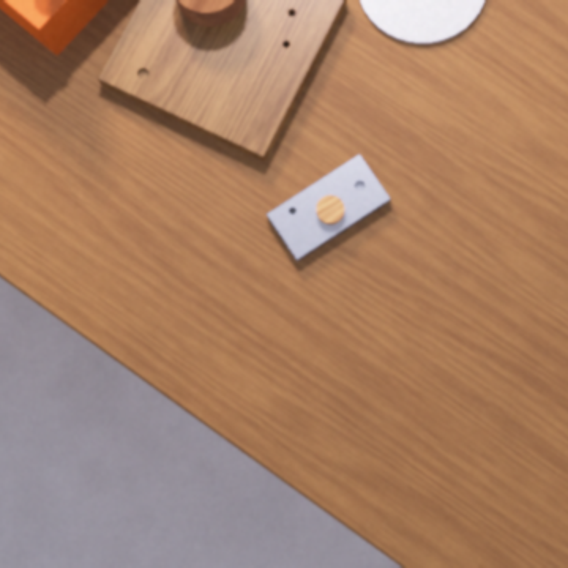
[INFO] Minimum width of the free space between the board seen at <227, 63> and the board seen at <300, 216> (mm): 32
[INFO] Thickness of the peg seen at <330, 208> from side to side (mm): 18
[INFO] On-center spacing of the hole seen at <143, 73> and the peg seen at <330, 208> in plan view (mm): 154
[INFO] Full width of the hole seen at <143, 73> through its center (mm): 8
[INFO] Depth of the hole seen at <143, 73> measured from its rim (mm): 3
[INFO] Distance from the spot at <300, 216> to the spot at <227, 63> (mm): 113
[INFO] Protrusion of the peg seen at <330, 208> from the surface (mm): 6
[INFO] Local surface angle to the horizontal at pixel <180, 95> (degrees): 0
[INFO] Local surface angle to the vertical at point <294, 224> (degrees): 90
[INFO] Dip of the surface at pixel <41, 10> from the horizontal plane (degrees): 1
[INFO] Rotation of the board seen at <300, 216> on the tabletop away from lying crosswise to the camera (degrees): 33
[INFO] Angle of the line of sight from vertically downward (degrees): 11
